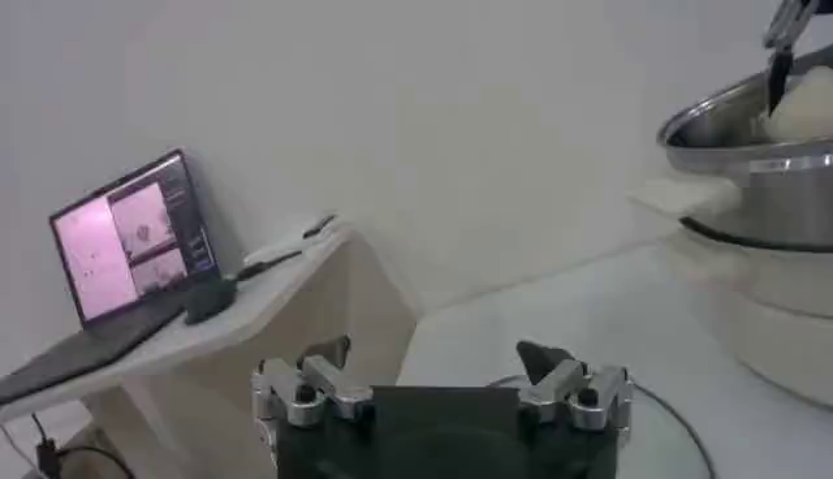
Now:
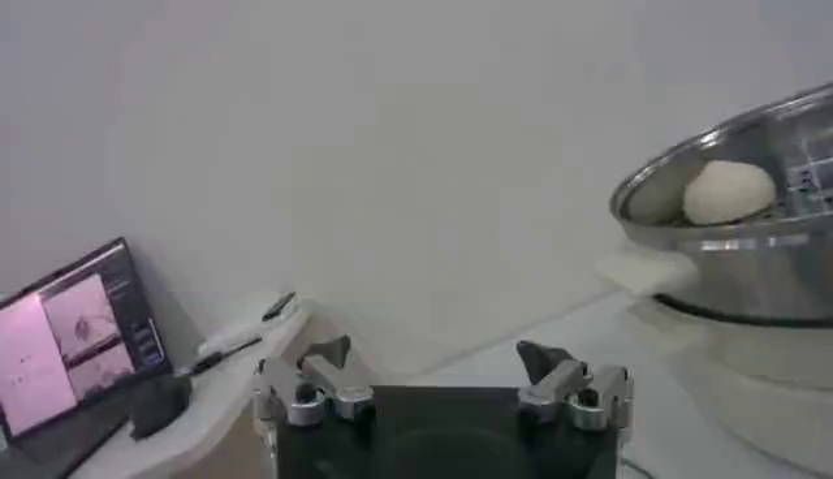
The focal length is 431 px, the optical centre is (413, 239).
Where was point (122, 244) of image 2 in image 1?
[179, 155]
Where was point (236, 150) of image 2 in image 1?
[287, 69]
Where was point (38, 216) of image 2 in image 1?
[106, 125]
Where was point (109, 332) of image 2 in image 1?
[167, 237]
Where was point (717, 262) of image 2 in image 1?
[764, 185]
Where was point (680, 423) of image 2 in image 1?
[700, 360]
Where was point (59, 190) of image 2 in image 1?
[124, 100]
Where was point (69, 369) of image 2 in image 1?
[132, 266]
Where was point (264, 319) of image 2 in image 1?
[305, 237]
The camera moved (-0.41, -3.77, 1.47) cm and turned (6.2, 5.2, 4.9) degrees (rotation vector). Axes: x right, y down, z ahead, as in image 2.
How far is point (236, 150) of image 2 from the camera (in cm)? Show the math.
Same point in image 1: (287, 69)
Lens distortion: small
With the camera's turn undone = (287, 69) rotated by (-6.2, -5.2, -4.9) degrees = (236, 129)
Parallax in y = 129 - 150 = -21 px
Pixels from centre = 129 - 239 = -110 px
Depth = (focal length * move down - pixels from centre * move ahead) / parallax = (431 * (-3.77) - (-110) * 1.47) / (-21) = (-1624.87 - (-161.7)) / (-21) = -1463.17 / (-21) = 69.7 cm
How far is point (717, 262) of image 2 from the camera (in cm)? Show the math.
Same point in image 1: (764, 185)
Lens distortion: small
With the camera's turn undone = (764, 185) rotated by (-6.2, -5.2, -4.9) degrees = (697, 208)
Parallax in y = 208 - 262 = -54 px
Pixels from centre = 208 - 239 = -31 px
Depth = (focal length * move down - pixels from centre * move ahead) / parallax = (431 * (-3.77) - (-31) * 1.47) / (-54) = (-1624.87 - (-45.57)) / (-54) = -1579.3 / (-54) = 29.2 cm
